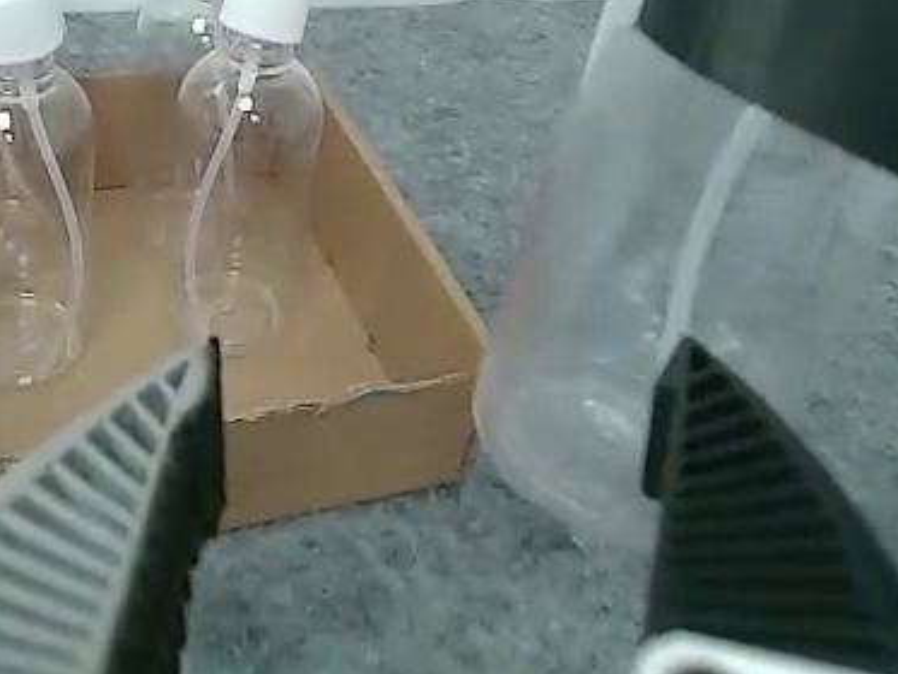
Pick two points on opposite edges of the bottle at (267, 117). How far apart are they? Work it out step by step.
Actual size ≈ 4.6 cm
Endpoints: (181, 117), (321, 117)
Size in pixels = 321 − 181 = 140 px
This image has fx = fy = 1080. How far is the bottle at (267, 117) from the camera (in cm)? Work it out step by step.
Depth = focal length × actual size ÷ size in pixels = 1080 × 4.6 ÷ 140 = 35.5 cm
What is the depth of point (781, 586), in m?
0.081
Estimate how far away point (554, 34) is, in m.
0.607
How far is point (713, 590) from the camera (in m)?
0.081
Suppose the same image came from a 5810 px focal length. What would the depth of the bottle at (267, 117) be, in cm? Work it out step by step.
Depth = focal length × actual size ÷ size in pixels = 5810 × 4.6 ÷ 140 = 190.9 cm
